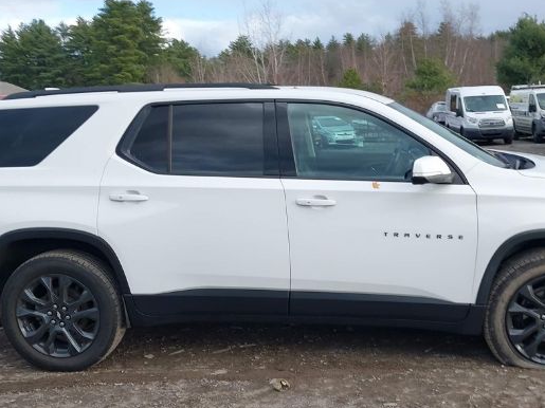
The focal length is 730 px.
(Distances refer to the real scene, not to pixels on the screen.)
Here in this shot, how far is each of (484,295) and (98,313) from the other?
2457 millimetres

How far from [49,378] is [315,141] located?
7.68ft

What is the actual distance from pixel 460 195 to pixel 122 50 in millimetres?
55665

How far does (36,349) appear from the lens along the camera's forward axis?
487cm

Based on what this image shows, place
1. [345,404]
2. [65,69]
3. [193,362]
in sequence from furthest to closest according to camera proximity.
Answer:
[65,69]
[193,362]
[345,404]

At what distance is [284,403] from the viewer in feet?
14.0

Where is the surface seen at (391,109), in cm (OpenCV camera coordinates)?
(76, -61, 470)

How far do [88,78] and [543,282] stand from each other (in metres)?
61.3

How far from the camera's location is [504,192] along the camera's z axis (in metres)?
4.38

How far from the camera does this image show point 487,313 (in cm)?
448

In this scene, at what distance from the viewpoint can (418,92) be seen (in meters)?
45.3

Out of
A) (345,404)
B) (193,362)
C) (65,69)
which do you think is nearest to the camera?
(345,404)

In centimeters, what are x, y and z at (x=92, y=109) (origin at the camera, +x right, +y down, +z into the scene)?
(-119, -63, 490)

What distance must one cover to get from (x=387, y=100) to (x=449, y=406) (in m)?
2.04

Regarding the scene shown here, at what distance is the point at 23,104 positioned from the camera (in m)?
5.04

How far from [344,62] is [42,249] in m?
54.0

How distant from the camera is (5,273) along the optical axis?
507 cm

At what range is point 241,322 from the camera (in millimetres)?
5114

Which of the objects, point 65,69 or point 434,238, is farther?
point 65,69

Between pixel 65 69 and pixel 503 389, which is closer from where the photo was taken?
pixel 503 389

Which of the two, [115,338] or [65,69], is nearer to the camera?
[115,338]

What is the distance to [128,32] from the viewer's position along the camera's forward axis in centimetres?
5755

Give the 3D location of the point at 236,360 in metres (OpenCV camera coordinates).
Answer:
(-0.25, 1.08, 4.99)
